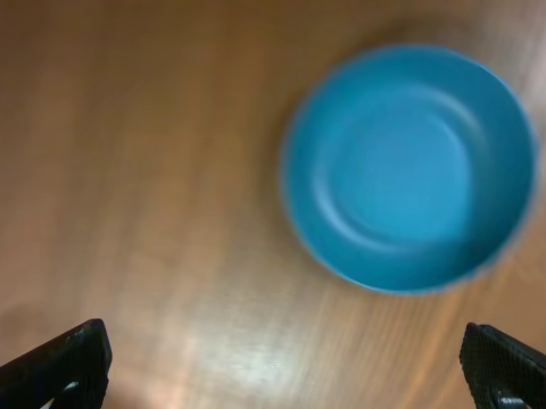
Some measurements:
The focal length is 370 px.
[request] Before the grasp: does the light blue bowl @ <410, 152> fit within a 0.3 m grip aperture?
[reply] yes
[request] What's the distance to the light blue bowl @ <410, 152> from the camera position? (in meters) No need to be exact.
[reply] 0.33 m
